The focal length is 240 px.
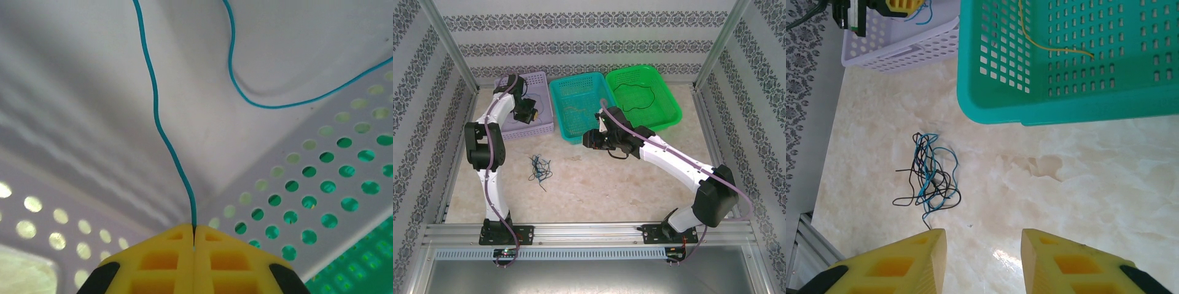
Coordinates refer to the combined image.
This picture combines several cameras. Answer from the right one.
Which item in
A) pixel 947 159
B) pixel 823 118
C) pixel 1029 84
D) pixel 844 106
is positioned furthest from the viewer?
pixel 823 118

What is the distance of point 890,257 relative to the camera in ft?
0.235

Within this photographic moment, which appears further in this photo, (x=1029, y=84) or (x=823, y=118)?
(x=823, y=118)

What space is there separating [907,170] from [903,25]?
26.7cm

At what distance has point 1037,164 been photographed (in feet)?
0.901

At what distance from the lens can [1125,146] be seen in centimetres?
22.9

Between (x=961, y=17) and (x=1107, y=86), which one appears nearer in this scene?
(x=961, y=17)

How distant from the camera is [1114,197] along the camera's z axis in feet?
0.753

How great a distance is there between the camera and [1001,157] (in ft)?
0.991

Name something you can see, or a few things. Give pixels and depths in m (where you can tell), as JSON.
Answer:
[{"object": "yellow wire", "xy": [1056, 49]}, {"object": "teal basket", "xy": [994, 92], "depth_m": 0.228}]

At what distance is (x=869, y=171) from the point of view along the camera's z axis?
455 millimetres

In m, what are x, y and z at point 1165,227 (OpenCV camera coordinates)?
(0.157, 0.067, 0.206)

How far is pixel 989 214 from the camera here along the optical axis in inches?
11.94

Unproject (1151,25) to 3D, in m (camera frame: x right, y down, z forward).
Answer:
(0.157, -0.116, 0.223)

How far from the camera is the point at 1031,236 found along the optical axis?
3.22 inches

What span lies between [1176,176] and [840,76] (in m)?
0.694

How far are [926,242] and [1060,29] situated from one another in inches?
10.83
